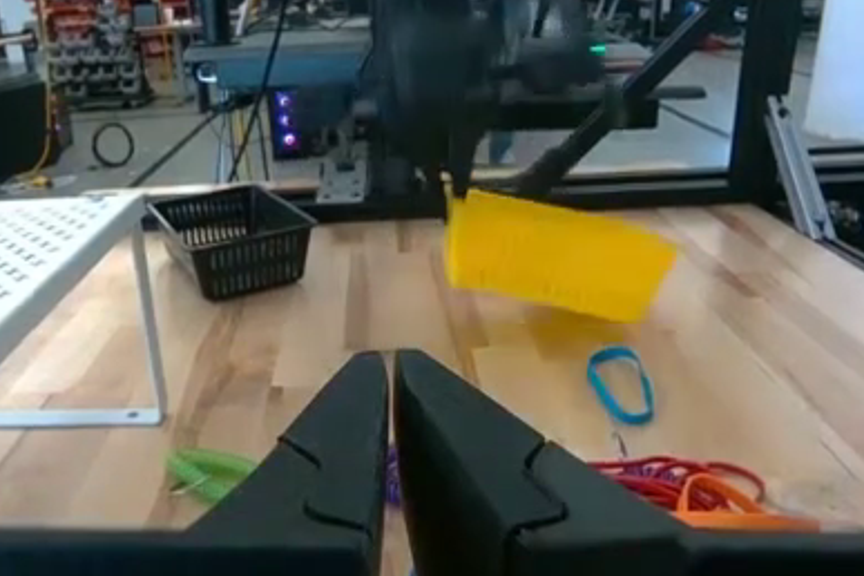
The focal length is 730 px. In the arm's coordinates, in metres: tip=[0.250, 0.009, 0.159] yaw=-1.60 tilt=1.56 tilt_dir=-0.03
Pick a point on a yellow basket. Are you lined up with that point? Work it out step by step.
Yellow basket: pixel (539, 253)
Spot straight below the gripper: below the picture
Error right in the picture ≈ 0.122 m
Error up in the picture ≈ 0.363 m
Picture right, in the arm's axes = (cos(yaw), sin(yaw)) = (cos(-1.60), sin(-1.60)) = (-0.029, -1.000)
Picture up, in the arm's axes = (-sin(yaw), cos(yaw)) = (1.000, -0.029)
Move = error right × picture right + error up × picture up = 0.122 × (-0.029, -1.000) + 0.363 × (1.000, -0.029) = (0.359, -0.133) m
New position = tip + move = (0.250, 0.009) + (0.359, -0.133) = (0.609, -0.124) m
Distance to move = √(0.359² + (-0.133)²) = 0.383 m
Lined up (within 0.02 m)? 0.383 ≥ 0.02, so no
